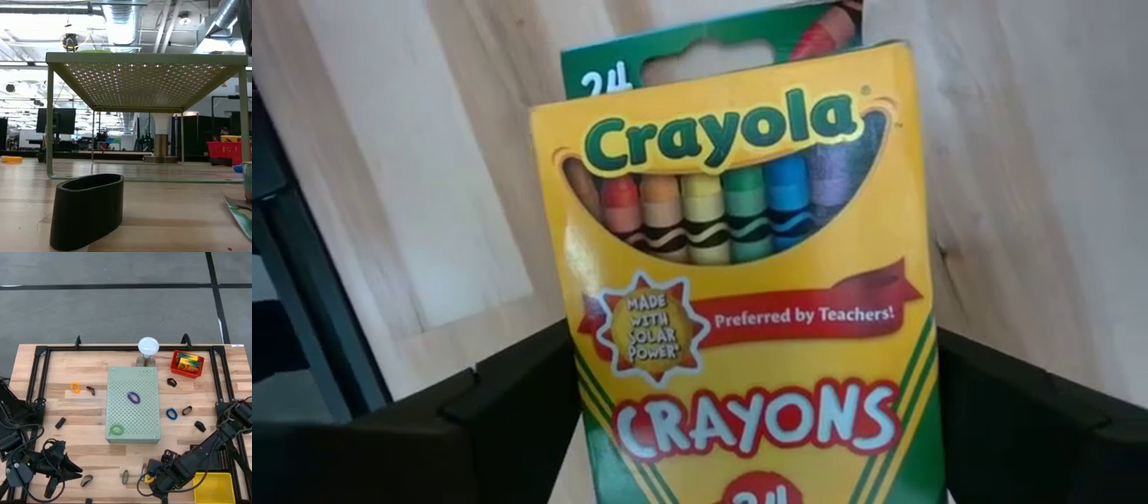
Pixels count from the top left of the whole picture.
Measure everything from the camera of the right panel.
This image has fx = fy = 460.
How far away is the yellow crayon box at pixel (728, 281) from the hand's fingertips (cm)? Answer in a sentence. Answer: Measured from the fingertips, the yellow crayon box at pixel (728, 281) is 3.4 cm away.
